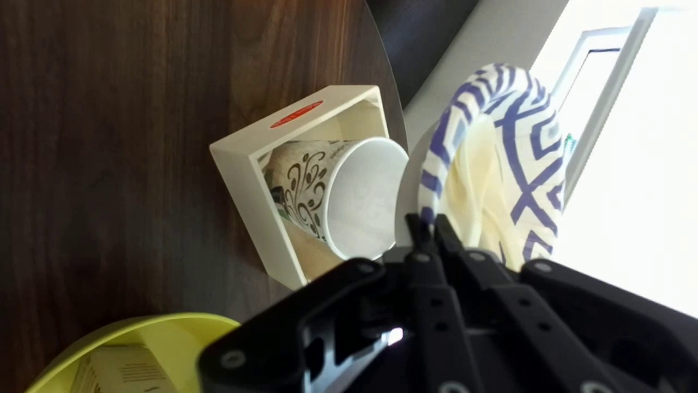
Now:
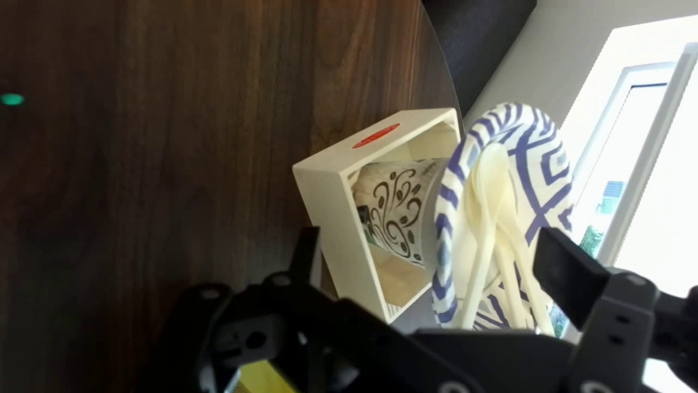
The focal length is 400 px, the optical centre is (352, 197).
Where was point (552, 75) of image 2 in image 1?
[513, 38]
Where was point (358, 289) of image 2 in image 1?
[283, 268]
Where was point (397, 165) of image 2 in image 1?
[312, 146]
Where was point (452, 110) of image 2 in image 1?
[375, 87]
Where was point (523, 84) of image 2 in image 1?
[485, 48]
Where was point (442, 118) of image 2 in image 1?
[364, 95]
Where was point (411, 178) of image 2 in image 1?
[320, 161]
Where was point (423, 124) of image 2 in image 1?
[345, 102]
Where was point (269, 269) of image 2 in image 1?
[189, 248]
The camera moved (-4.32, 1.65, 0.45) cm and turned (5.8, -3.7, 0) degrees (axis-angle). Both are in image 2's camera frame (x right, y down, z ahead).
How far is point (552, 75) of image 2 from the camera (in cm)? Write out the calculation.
In image 1: (513, 38)
Lens distortion: small
Corrected for the turn = (513, 38) rotated by (-5.8, 3.7, 0) degrees = (538, 80)
Disparity in x = 538 - 552 = -14 px
Pixels from centre = 538 - 352 = 186 px
Depth = (focal length * move right - pixels from centre * move ahead) / disparity = (400 * (-4.32) - 186 * 0.45) / (-14) = (-1728 - 83.7) / (-14) = -1811.7 / (-14) = 129.4 cm
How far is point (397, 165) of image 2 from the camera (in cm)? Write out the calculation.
In image 1: (312, 146)
Lens distortion: small
Corrected for the turn = (312, 146) rotated by (-5.8, 3.7, 0) degrees = (338, 187)
Disparity in x = 338 - 397 = -59 px
Pixels from centre = 338 - 352 = -14 px
Depth = (focal length * move right - pixels from centre * move ahead) / disparity = (400 * (-4.32) - (-14) * 0.45) / (-59) = (-1728 - (-6.3)) / (-59) = -1721.7 / (-59) = 29.2 cm
